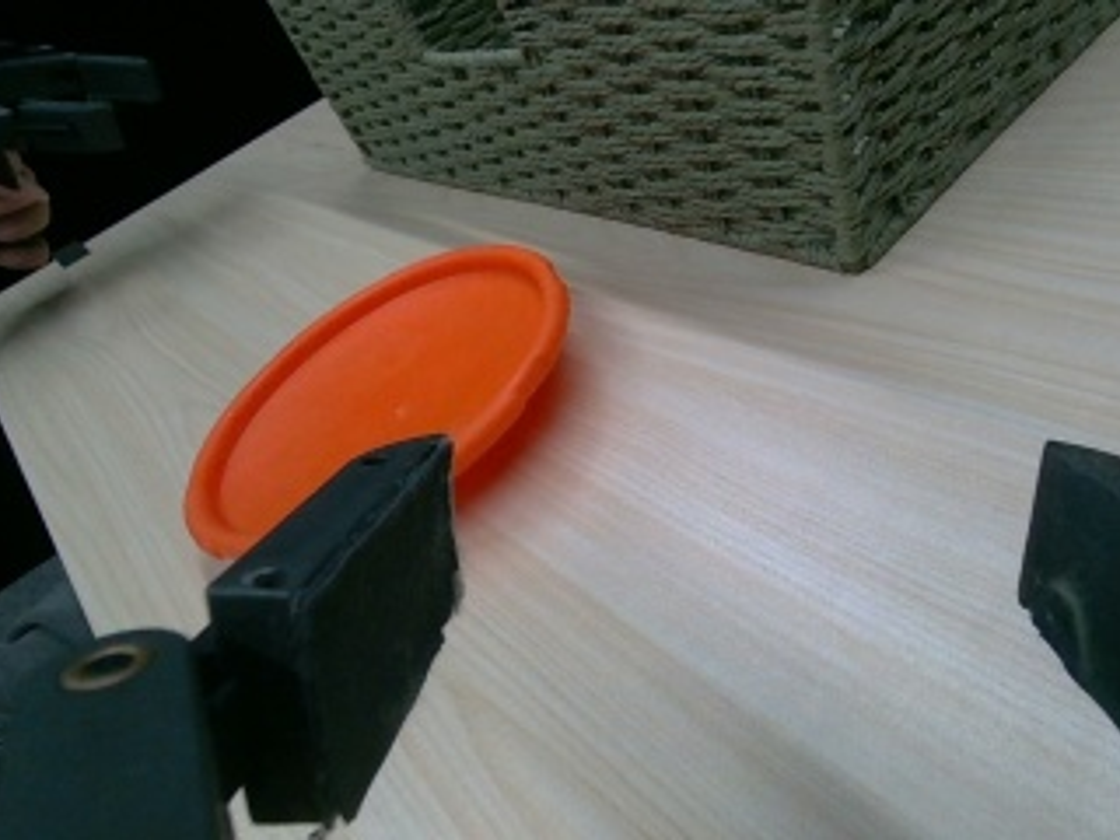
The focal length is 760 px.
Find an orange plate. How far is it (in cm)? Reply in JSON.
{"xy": [425, 358], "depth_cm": 29.1}
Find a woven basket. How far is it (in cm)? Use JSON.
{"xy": [764, 127], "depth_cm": 24.2}
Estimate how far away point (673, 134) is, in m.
0.27
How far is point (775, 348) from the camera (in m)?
0.24
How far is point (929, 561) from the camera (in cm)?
17.5
